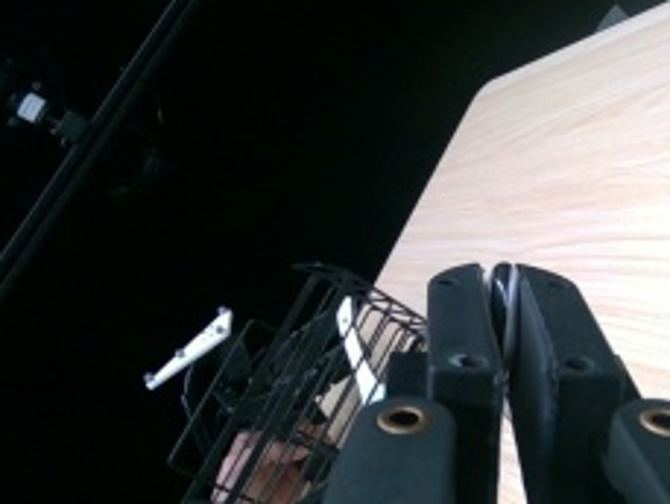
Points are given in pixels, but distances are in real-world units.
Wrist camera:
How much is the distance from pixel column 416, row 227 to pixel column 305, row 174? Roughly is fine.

642 mm

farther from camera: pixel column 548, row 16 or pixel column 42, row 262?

Pixel column 548, row 16

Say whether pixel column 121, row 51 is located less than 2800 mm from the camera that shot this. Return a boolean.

True

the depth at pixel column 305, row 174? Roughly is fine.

1313 mm

